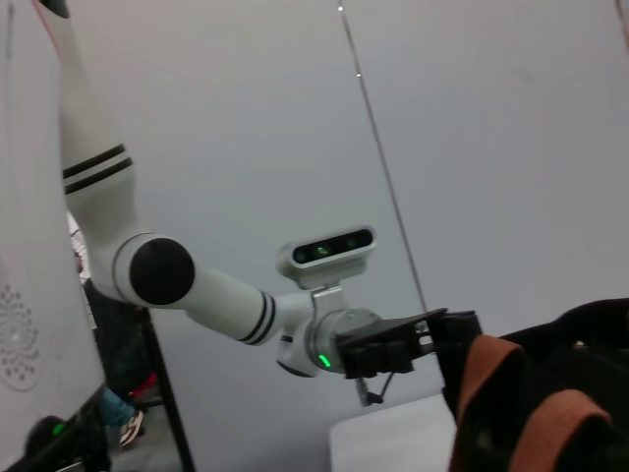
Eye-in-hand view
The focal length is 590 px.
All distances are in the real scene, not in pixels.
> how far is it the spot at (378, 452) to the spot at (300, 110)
About 0.486 metres apart.
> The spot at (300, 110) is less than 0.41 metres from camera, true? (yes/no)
no
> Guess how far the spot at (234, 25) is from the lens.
The camera is 0.859 metres from the spot at (234, 25).
